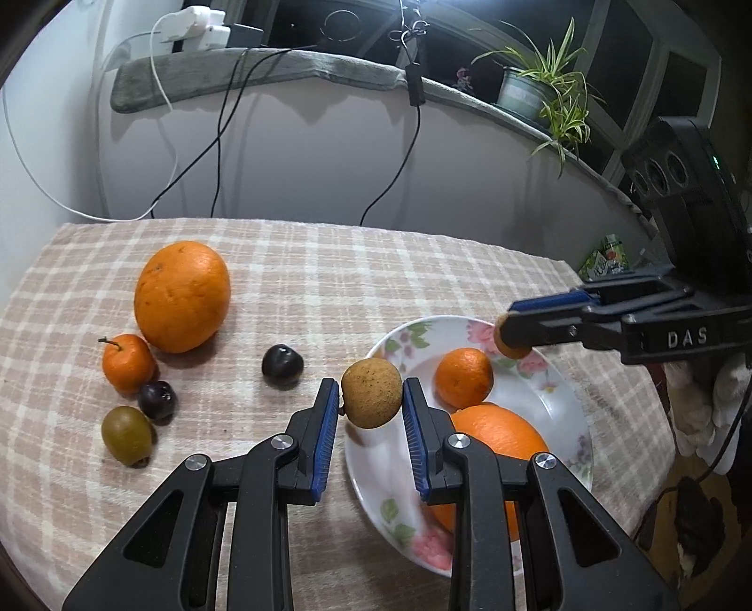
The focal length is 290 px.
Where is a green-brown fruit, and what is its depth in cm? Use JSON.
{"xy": [372, 382], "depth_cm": 11.1}
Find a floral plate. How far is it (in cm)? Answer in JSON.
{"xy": [528, 387], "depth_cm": 19.4}
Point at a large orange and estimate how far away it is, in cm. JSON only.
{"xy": [181, 302], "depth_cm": 13.6}
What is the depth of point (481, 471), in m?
0.064
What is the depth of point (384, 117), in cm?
35.6
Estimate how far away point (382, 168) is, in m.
0.422
